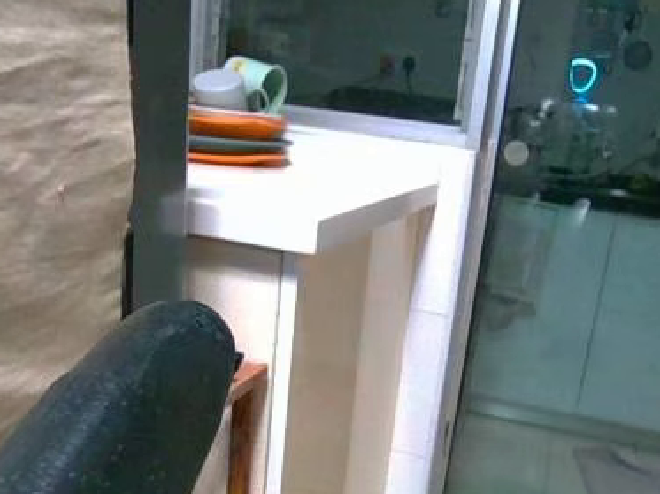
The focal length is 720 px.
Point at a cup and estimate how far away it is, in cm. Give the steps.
Position in the image: (266, 80)
Edge pixels: (250, 103), (260, 61)
Size in the image = √((260 - 250)² + (103 - 61)²) = 43 px
Physical size ≈ 6.0 cm
Depth = focal length × physical size / size in the image = 720 × 6.0 / 43 = 100.5 cm
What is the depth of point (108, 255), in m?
0.463
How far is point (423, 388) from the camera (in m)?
1.183
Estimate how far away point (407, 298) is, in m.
1.119
